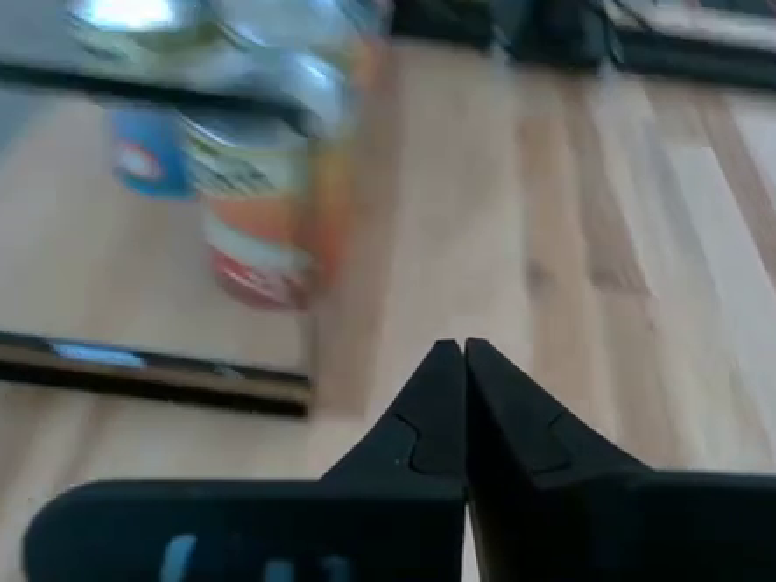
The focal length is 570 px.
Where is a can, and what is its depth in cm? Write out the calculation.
Location: (270, 176)
Opposite edges: (191, 172), (347, 172)
Apparent span = 347 - 191 = 156 px
True span ≈ 6.1 cm
Distance from the camera = focal length * true span / apparent span = 570 * 6.1 / 156 = 22.3 cm
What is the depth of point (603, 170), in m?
0.451
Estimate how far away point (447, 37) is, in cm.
54.9
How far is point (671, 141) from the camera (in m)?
0.488
